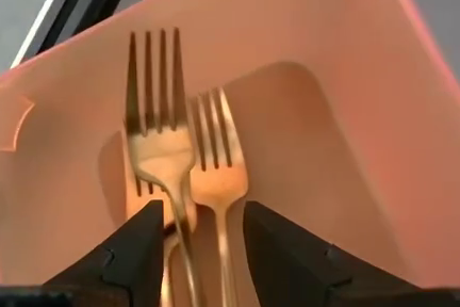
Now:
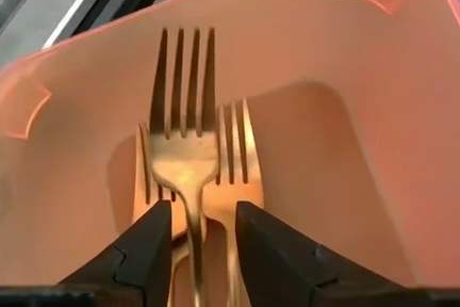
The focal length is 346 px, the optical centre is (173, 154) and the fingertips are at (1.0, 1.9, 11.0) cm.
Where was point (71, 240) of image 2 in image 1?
[71, 235]
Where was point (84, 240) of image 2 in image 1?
[83, 234]
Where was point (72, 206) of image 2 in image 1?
[68, 204]
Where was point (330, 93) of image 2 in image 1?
[303, 71]
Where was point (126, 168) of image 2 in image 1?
[115, 162]
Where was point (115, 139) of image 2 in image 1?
[100, 138]
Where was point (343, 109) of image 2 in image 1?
[316, 86]
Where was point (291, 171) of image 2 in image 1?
[271, 150]
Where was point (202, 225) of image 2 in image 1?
[190, 212]
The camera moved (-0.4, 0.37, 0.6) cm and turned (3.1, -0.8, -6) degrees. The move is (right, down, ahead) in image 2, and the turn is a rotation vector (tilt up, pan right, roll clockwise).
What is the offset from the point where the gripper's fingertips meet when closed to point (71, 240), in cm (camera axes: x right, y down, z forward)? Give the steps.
Match in image 1: (71, 235)
Lens distortion: small
With the camera's turn undone = (71, 235) rotated by (-3.1, 0.8, 6) degrees = (66, 244)
Parallax in x = 66 − 71 = -5 px, too small to triangulate
Estimated depth ≈ 15.4 cm
Right of the camera = (x − centre x) × depth / focal length = (71 − 173) × 15.4 / 346 = -4.5 cm
Down from the camera = (y − centre y) × depth / focal length = (240 − 154) × 15.4 / 346 = 3.8 cm
From the fingertips = (right, down, depth) − fingertips = (-4.5, 3.8, 15.4) − (1.0, 1.9, 11.0) = (-5.5, 1.9, 4.4) cm
Between the fingers? no
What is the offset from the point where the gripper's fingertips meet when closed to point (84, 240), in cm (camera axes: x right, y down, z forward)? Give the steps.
Match in image 1: (83, 234)
Lens distortion: small
With the camera's turn undone = (83, 234) rotated by (-3.1, 0.8, 6) degrees = (78, 244)
Parallax in x = 78 − 84 = -6 px, too small to triangulate
Estimated depth ≈ 15.3 cm
Right of the camera = (x − centre x) × depth / focal length = (84 − 173) × 15.3 / 346 = -3.9 cm
Down from the camera = (y − centre y) × depth / focal length = (240 − 154) × 15.3 / 346 = 3.8 cm
From the fingertips = (right, down, depth) − fingertips = (-3.9, 3.8, 15.3) − (1.0, 1.9, 11.0) = (-4.9, 1.9, 4.3) cm
Between the fingers? no
